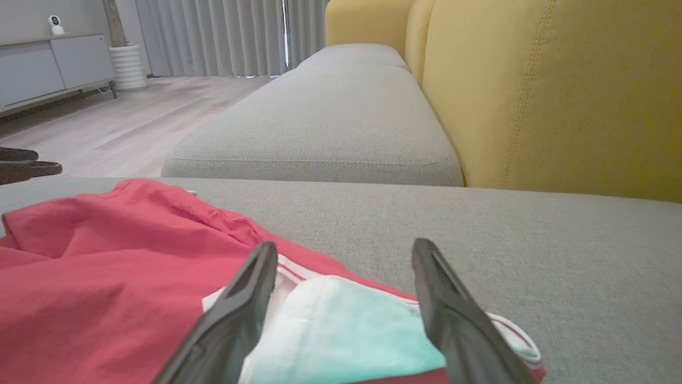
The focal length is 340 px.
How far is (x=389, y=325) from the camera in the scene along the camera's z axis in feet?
0.472

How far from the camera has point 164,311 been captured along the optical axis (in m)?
0.170

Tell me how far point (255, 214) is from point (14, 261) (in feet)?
0.560

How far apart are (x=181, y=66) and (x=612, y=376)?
429.3cm

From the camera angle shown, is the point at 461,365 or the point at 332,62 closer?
the point at 461,365

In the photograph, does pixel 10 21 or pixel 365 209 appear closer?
pixel 365 209

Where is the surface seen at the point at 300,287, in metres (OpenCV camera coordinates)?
(-0.020, 0.046, 0.160)

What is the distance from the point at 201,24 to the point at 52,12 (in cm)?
128.2

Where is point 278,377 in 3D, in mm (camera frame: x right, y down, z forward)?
(-26, 76, 131)

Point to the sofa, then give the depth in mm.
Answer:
[585, 74], 419 mm

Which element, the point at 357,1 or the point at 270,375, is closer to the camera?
the point at 270,375

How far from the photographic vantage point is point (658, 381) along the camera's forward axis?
6.29 inches

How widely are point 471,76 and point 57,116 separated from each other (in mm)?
2872

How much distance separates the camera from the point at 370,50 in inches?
83.29

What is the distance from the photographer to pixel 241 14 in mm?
3473

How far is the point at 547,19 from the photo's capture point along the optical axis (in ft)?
1.379

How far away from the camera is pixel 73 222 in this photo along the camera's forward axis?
253mm

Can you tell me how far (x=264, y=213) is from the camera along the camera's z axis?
31.8cm
